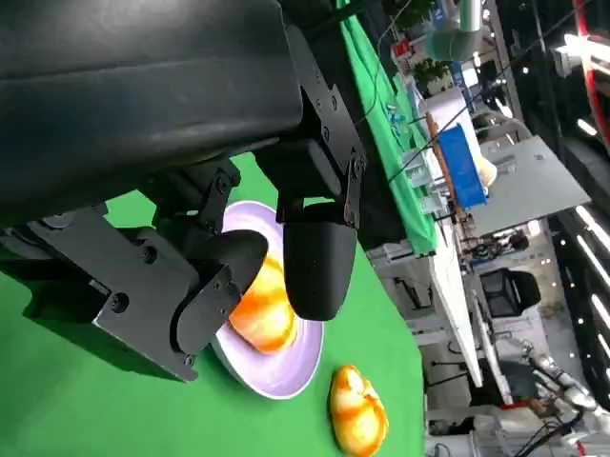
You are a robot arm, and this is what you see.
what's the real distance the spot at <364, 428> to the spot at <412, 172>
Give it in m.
0.693 m
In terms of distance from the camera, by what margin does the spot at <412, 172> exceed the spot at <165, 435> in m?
0.724 m
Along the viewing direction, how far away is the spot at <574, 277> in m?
3.955 m
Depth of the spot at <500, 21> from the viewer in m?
4.183 m
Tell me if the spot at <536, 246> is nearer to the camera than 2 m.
No
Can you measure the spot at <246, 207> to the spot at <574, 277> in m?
4.618 m
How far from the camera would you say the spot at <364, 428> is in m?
0.424 m
